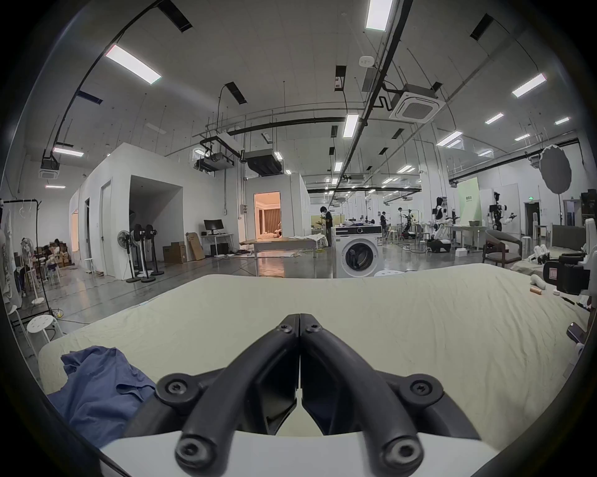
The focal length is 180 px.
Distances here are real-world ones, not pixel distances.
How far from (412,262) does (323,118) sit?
14.069ft

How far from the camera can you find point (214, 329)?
46.0 cm

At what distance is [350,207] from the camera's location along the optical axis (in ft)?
26.060

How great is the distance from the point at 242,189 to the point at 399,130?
306.78 inches

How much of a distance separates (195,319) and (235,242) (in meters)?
6.478

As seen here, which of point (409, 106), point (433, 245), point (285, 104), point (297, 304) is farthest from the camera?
point (285, 104)

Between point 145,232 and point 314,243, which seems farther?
point 145,232

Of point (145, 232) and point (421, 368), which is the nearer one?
point (421, 368)

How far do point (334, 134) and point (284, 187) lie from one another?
369.9cm

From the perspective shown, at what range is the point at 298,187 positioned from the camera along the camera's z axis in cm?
708.0

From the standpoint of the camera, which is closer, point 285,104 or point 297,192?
point 285,104

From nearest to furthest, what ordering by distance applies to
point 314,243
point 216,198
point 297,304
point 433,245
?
point 297,304 → point 314,243 → point 433,245 → point 216,198

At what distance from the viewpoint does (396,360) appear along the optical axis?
290mm

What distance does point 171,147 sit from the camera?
6359 millimetres

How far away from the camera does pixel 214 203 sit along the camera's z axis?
246.97 inches

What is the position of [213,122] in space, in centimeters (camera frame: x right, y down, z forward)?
(-340.1, -465.5, 547.9)

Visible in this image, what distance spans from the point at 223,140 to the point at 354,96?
4593 mm

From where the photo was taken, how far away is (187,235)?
4.801 meters

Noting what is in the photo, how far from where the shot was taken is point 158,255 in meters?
4.740

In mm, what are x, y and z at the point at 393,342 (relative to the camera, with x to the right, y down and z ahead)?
(239, 264, 356)

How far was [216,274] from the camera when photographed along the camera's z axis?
108.5 cm

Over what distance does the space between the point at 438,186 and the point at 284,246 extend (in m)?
7.192

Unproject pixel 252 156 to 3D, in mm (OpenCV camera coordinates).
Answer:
(-1606, -2852, 5523)
